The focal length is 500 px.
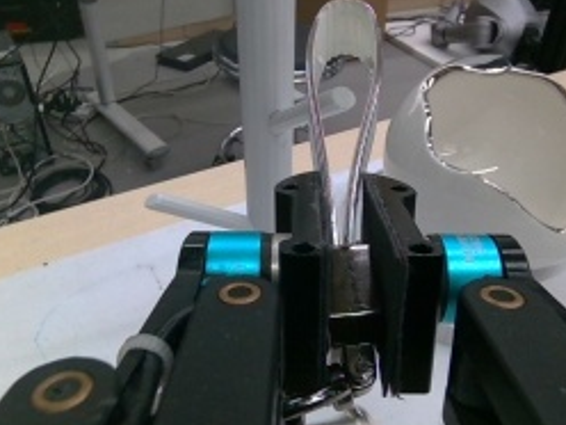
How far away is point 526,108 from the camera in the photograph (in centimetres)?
31.4

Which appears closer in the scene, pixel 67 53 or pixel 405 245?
pixel 405 245

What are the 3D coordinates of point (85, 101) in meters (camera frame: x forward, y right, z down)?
(1.817, -0.725, -0.408)

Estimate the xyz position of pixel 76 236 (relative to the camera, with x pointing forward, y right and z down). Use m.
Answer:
(0.361, -0.149, 0.017)

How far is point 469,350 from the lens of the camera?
70mm

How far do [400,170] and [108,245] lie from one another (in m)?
0.195

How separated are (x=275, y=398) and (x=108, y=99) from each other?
1.825m

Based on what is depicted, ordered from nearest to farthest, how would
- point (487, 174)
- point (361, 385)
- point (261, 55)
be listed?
point (361, 385) → point (261, 55) → point (487, 174)

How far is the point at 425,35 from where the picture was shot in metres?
2.514

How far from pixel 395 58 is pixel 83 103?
1.404m

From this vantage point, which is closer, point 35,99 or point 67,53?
point 35,99

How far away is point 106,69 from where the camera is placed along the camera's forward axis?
168.2 centimetres

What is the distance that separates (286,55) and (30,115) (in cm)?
150.2

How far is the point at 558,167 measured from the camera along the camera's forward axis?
309 mm

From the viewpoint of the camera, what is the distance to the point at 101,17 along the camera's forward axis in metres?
1.655

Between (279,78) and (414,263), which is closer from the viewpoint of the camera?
(414,263)

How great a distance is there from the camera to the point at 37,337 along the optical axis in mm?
274

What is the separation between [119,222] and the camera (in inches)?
14.59

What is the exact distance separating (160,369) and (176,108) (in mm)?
1972

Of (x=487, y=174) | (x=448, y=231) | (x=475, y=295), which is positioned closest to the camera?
(x=475, y=295)

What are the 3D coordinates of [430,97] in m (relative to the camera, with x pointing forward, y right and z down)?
(0.284, 0.086, -0.067)

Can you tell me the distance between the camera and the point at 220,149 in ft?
5.592

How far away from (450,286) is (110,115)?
1817mm
